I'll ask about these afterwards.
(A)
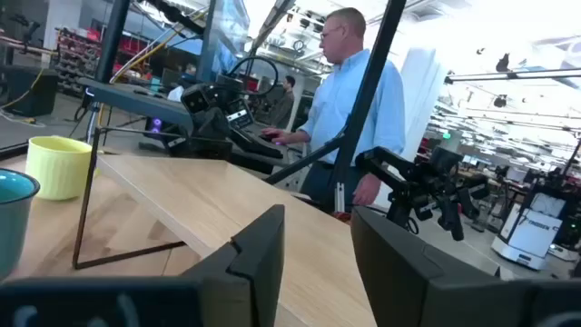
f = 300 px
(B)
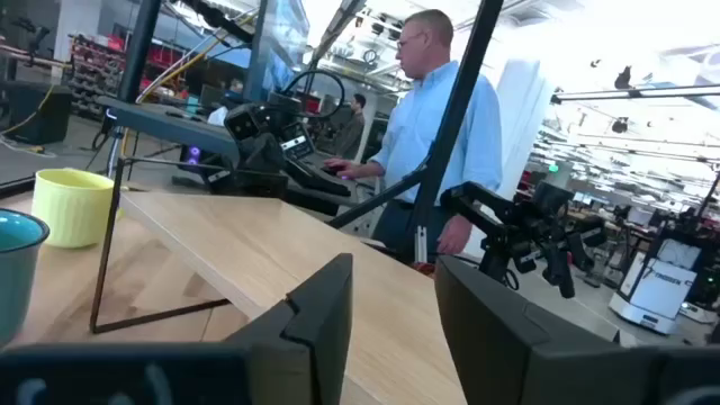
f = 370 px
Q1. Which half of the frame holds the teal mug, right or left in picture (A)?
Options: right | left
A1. left

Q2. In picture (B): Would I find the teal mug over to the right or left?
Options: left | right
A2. left

